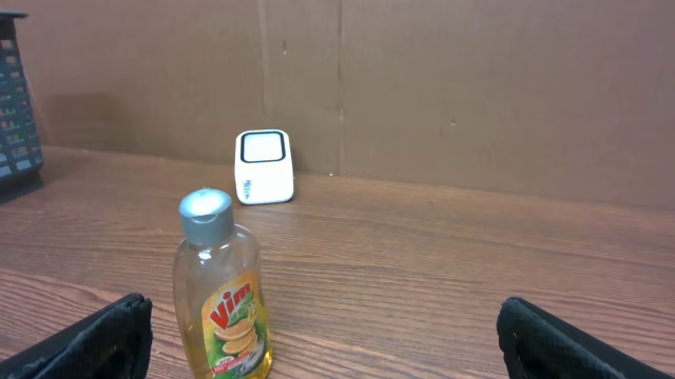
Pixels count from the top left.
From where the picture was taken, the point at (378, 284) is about 38.1 cm away.
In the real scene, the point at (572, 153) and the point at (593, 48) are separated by 15.3 cm, point to point.
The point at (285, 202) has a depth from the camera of 56.1 cm.
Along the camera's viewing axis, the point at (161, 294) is 36.6 cm out.
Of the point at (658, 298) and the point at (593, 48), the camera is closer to the point at (658, 298).
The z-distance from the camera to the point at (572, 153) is 53.2 cm.
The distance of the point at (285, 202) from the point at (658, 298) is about 47.9 cm.
